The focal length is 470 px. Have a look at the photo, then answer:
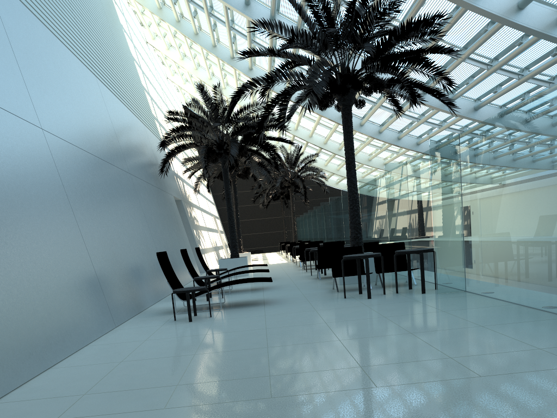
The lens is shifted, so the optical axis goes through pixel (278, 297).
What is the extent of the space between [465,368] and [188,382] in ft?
7.83

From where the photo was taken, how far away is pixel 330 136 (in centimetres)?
2628

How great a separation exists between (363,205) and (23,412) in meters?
11.3

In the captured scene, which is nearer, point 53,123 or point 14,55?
point 14,55

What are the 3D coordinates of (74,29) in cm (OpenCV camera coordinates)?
(-491, -646, 1143)

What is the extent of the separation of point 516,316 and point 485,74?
1091 cm

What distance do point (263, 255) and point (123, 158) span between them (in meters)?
23.7

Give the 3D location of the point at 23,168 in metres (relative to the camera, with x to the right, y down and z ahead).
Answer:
(-3.36, -1.70, 6.25)

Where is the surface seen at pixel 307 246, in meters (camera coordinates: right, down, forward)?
(1.05, -1.85, 17.43)

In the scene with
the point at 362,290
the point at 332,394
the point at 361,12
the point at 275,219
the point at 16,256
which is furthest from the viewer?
the point at 275,219

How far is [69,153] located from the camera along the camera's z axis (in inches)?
323

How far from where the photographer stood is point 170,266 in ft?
30.6

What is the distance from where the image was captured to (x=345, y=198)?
1635 cm

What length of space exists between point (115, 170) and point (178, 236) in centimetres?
574

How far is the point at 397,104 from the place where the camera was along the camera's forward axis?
12.5 metres

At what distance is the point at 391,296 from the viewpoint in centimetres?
843

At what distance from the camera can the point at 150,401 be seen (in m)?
3.83

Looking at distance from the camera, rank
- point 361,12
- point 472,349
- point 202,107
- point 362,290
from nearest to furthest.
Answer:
point 472,349
point 362,290
point 361,12
point 202,107

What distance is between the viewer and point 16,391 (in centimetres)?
450

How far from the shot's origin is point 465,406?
10.3ft

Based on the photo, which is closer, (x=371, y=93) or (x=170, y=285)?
(x=170, y=285)

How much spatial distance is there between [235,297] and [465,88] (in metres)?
10.7
